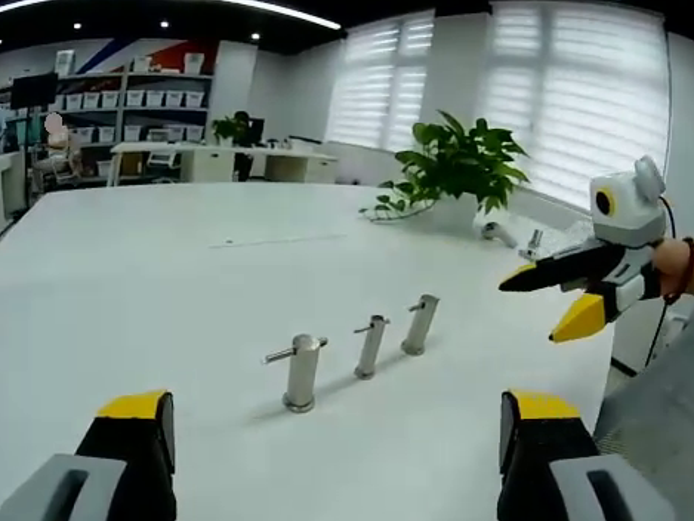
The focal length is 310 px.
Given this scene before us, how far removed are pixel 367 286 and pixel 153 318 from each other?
0.299 meters

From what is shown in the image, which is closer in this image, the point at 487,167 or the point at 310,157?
the point at 487,167

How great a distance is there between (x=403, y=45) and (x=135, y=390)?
4.045 metres

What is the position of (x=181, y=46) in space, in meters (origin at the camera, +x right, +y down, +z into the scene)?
(-2.817, -3.720, 3.915)

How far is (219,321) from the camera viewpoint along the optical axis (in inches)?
12.42

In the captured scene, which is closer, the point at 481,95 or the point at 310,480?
the point at 310,480

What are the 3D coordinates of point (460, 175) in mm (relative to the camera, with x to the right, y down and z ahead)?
(324, -239, 824)

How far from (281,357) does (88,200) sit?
82.0 cm

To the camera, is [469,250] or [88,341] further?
[469,250]

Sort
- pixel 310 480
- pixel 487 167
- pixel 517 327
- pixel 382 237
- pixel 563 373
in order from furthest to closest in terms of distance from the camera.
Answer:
pixel 487 167
pixel 382 237
pixel 517 327
pixel 563 373
pixel 310 480

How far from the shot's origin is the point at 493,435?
223mm

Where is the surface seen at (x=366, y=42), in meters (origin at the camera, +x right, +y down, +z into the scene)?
(0.304, -3.029, 3.586)

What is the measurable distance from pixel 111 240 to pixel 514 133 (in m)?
2.765

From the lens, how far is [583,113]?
169.9 cm

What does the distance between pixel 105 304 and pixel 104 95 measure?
5381mm

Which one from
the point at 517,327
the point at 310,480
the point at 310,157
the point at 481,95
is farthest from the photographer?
the point at 310,157

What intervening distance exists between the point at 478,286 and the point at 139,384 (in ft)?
1.782

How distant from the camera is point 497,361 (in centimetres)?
32.9

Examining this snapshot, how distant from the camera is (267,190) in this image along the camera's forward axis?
1032mm

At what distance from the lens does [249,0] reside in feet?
9.105

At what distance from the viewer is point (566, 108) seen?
5.943 ft

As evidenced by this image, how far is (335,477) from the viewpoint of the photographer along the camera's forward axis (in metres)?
0.175

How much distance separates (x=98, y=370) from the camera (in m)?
0.198
